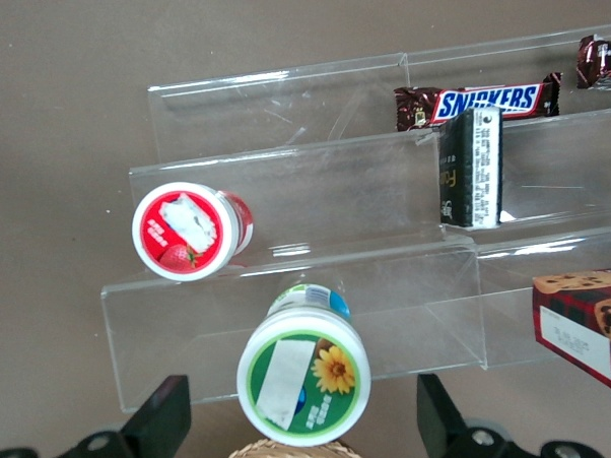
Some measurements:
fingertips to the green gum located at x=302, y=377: 0.001m to the left; 0.001m up; 0.001m back
